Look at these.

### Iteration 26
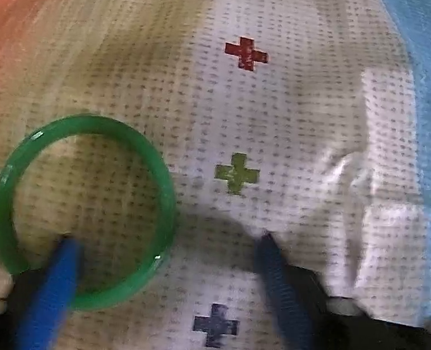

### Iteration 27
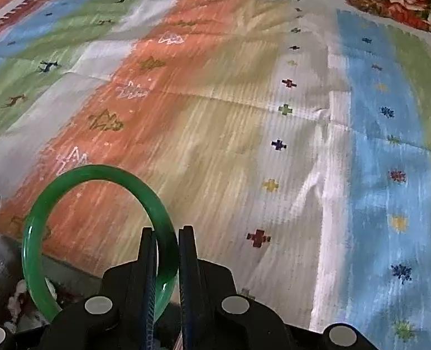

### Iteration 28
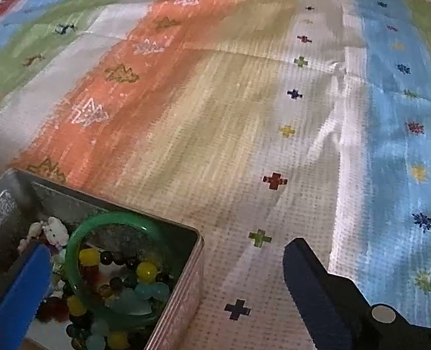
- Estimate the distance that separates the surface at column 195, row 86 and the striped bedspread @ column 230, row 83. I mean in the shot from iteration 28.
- 3.8 centimeters
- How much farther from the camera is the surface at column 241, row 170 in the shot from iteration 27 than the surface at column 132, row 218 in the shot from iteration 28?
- 15.9 centimeters
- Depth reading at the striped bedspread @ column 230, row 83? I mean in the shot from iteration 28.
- 36.1 centimeters
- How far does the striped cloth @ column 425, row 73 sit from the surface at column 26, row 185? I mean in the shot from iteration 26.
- 20.2 centimeters
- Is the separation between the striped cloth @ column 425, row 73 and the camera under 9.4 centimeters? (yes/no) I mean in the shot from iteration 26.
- no
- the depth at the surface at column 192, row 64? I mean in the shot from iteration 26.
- 14.6 centimeters
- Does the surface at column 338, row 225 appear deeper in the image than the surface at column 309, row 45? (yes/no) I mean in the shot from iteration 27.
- no
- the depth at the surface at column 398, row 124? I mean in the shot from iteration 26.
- 14.1 centimeters
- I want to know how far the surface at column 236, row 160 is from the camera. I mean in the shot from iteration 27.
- 34.6 centimeters
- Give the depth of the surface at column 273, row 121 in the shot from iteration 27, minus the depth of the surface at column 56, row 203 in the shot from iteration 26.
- 26.3 centimeters
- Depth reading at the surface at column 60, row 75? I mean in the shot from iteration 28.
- 36.6 centimeters
